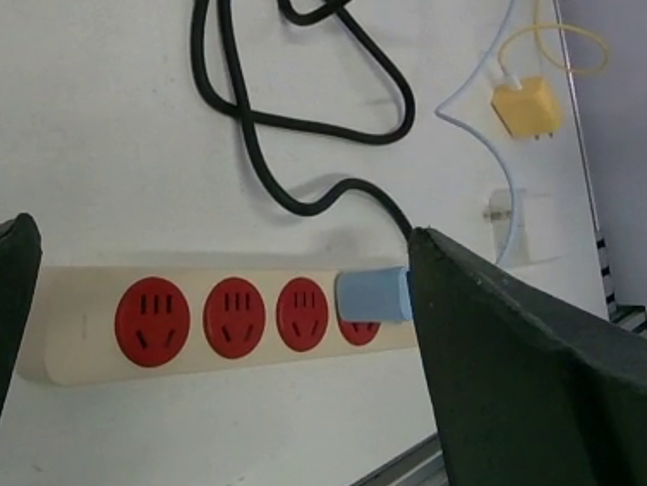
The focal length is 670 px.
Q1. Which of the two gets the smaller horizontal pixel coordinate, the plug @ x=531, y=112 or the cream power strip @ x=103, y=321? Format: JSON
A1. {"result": "the cream power strip"}

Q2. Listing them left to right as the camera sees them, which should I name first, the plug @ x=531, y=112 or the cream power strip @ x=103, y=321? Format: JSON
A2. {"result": "the cream power strip"}

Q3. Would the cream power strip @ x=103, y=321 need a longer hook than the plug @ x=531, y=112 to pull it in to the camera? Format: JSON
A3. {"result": "no"}

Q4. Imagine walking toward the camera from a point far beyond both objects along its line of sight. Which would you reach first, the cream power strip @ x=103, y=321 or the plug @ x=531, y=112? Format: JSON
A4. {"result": "the plug"}

